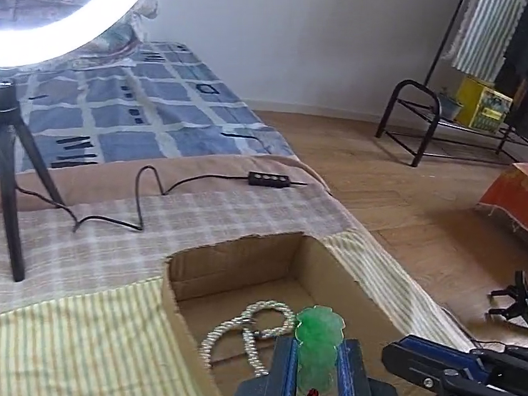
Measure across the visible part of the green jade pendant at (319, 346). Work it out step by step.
Physical span ≈ 2.9 cm
Opposite edges: (319, 305), (319, 391)
Span in pixels = 391 − 305 = 86 px
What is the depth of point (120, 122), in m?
0.671
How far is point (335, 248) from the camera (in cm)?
51.8
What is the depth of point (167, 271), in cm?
31.2
